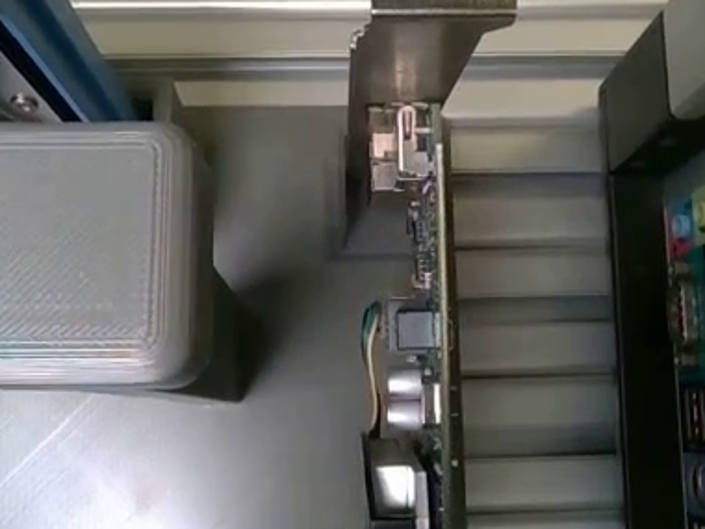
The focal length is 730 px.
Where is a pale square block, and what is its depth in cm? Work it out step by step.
Pixel: (60, 257)
Opposite edges: (67, 123), (67, 387)
Apparent span = 387 - 123 = 264 px
True span ≈ 2.8 cm
Distance = focal length * true span / apparent span = 730 * 2.8 / 264 = 7.7 cm
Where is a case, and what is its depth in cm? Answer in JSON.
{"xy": [681, 348], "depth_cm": 19.8}
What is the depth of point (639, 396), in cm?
20.2
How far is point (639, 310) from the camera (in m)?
0.21
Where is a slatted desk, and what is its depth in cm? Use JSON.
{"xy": [531, 387], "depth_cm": 21.9}
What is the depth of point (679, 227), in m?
0.20
